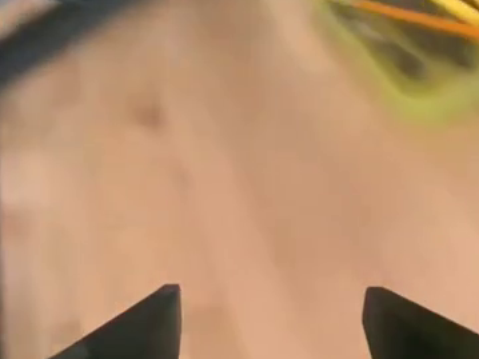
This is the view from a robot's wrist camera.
gripper-frame vertical shift to the box seen at 446,46 ... Up by 7 cm
left or right from the jaws to the box seen at 446,46 ... Right
remaining stroke from the fingertips to the box seen at 446,46 ... 29 cm
